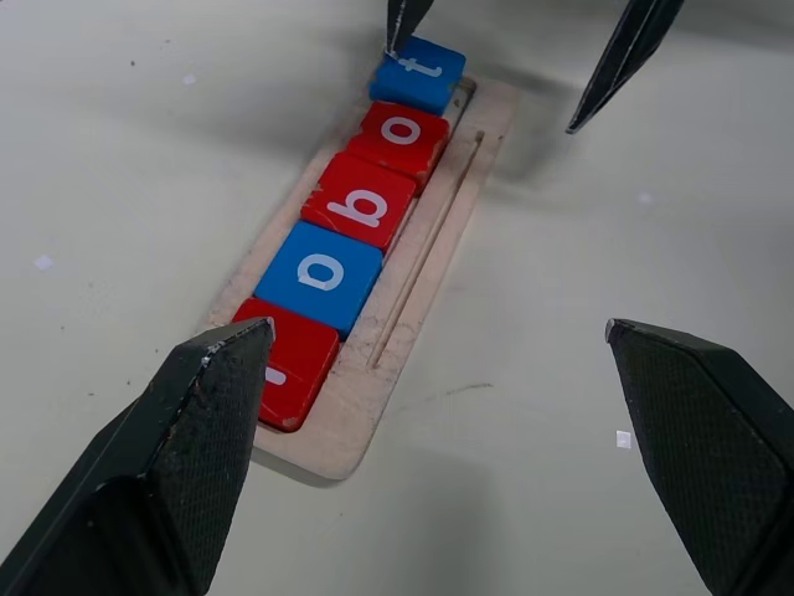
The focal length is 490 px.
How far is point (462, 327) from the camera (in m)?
0.153
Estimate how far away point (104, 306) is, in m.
0.150
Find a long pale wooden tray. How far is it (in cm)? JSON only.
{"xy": [329, 446], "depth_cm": 13.1}
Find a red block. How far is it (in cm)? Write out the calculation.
Pixel: (360, 199)
Edge pixels: (317, 183), (402, 217)
Size in the image = √((402 - 317)² + (217 - 183)²) = 92 px
True size ≈ 3.1 cm
Depth = focal length · true size / size in the image = 490 · 3.1 / 92 = 16.5 cm
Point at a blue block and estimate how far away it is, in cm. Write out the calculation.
Pixel: (320, 276)
Edge pixels: (277, 254), (366, 295)
Size in the image = √((366 - 277)² + (295 - 254)²) = 98 px
True size ≈ 3.1 cm
Depth = focal length · true size / size in the image = 490 · 3.1 / 98 = 15.5 cm
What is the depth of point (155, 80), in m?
0.195
